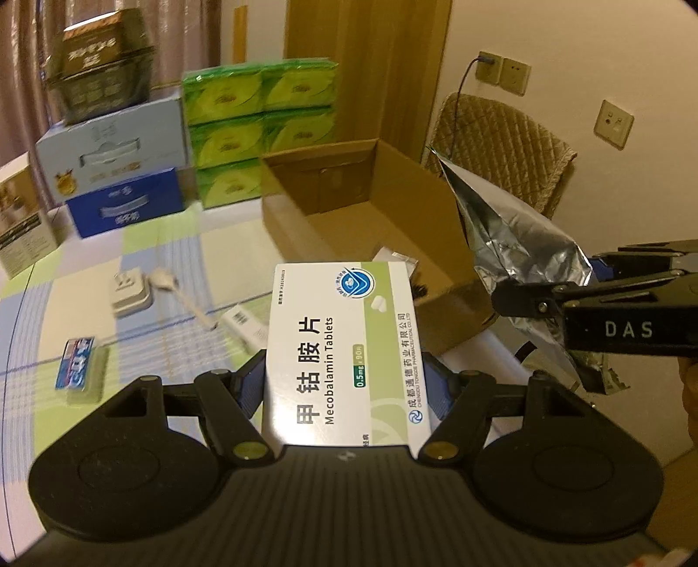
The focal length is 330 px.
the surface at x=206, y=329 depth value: 0.37 metres
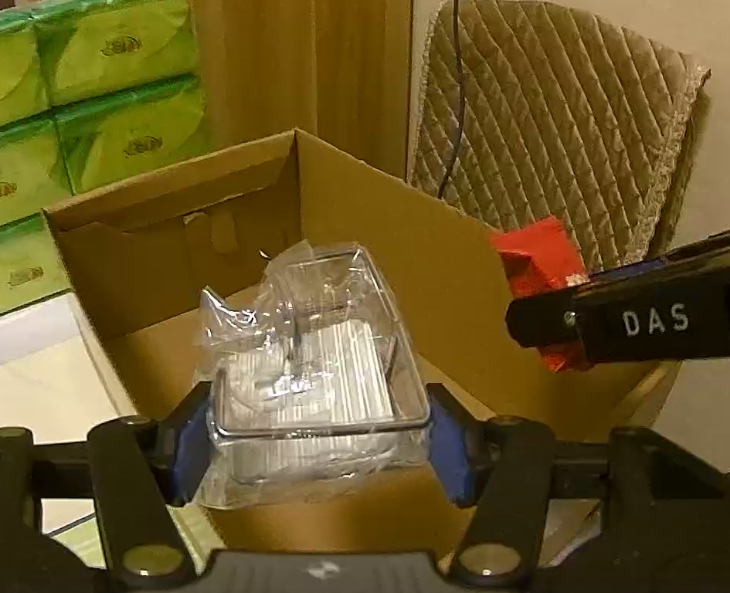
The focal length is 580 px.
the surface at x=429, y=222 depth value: 0.36 metres
